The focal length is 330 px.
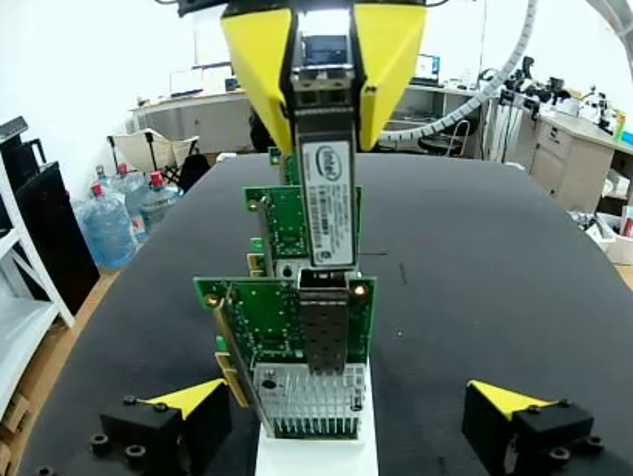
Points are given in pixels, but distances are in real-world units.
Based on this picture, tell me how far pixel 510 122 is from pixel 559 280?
219.8 centimetres

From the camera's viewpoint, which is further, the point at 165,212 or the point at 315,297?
the point at 165,212

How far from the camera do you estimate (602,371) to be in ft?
0.65

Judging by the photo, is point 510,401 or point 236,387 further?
point 236,387

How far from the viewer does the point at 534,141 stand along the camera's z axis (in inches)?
68.46

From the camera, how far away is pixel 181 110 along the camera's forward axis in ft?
9.71

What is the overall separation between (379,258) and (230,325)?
272 mm

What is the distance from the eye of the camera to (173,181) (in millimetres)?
2129

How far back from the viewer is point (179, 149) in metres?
2.04

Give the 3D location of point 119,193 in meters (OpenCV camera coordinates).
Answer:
(-1.142, -0.275, 1.624)

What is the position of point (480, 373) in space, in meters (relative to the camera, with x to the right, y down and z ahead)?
(0.135, 0.110, 0.227)

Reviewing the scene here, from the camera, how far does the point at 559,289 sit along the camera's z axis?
0.993 feet

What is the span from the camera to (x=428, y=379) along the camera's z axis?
229 mm

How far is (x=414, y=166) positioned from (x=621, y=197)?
206.7 cm

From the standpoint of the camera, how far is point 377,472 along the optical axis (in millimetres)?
166

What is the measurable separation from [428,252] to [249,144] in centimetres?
304.8

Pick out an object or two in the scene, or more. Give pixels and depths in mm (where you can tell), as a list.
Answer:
- metal port cage (328, 303): 102 mm
- silver optical module (328, 198)

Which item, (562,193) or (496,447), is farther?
(562,193)
